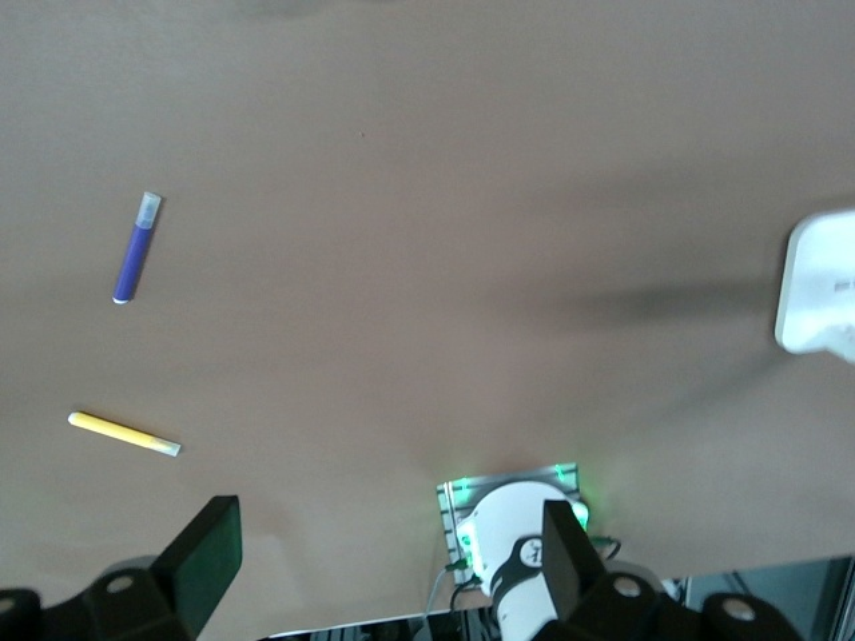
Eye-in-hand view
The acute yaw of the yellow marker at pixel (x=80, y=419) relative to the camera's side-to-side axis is 26°.
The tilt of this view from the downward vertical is 25°.
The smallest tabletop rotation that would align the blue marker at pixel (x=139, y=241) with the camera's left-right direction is 62°.
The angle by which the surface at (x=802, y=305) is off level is 1°.
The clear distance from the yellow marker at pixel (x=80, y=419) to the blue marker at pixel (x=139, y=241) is 16.8 cm.
